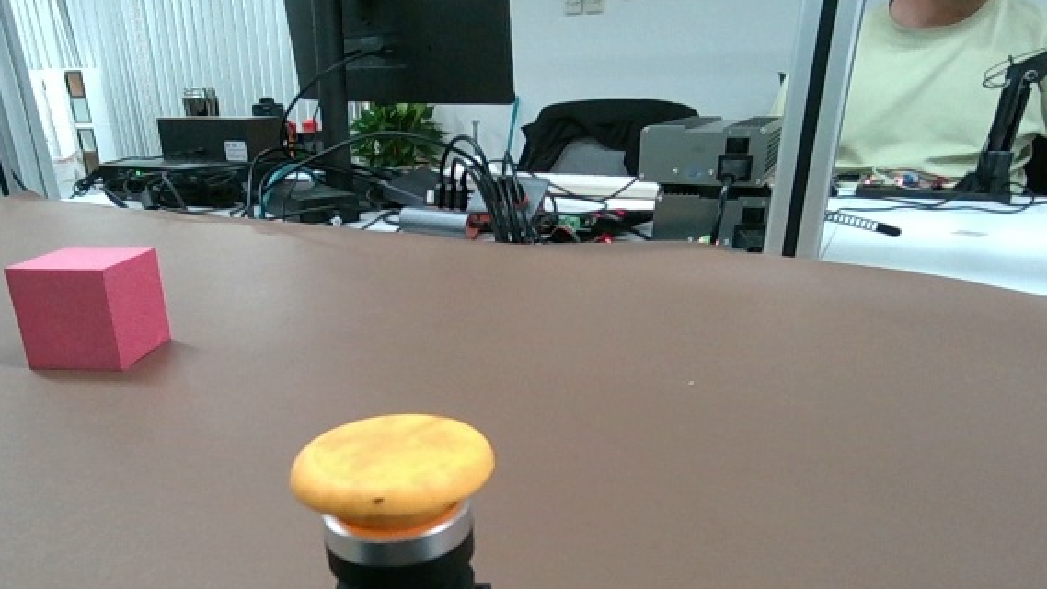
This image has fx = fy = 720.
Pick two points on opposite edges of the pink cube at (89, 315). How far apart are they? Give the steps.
Physical span ~ 7.4 cm
Edges: (78, 248), (98, 368)
Span in the image = sqrt((98 - 78)**2 + (368 - 248)**2) = 122 px
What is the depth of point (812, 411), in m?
0.34
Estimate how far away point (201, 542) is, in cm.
25.2
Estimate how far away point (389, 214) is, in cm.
96.9
